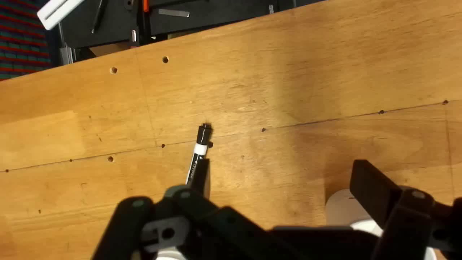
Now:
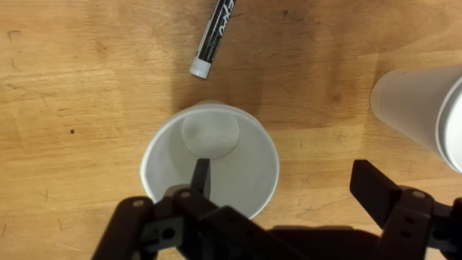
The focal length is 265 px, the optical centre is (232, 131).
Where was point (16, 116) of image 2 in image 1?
[85, 232]
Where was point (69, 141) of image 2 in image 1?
hidden
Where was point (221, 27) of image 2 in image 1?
hidden
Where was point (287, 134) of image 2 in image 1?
hidden
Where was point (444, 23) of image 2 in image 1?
[377, 150]
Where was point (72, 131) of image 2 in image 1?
hidden
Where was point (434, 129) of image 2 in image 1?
out of view
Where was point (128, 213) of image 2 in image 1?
on the gripper
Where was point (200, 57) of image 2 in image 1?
hidden
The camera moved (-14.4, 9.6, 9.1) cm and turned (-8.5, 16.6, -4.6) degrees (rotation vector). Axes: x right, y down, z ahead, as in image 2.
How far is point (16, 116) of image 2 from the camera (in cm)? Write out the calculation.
In image 1: (85, 232)
Lens distortion: small
With the camera's turn undone = (85, 232) rotated by (8.5, -16.6, 4.6) degrees = (-36, 190)
Shift in y = 190 - 116 = 74 px
Pixels from centre = 190 - 131 = 59 px
Depth = (focal length * move down - pixels from centre * move ahead) / shift = (265 * 9.6 - 59 * 9.1) / 74 = (2544 - 536.9) / 74 = 2007.1 / 74 = 27.1 cm
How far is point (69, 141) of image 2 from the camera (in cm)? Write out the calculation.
In image 1: hidden, so can't triangulate
Depth: about 28.2 cm
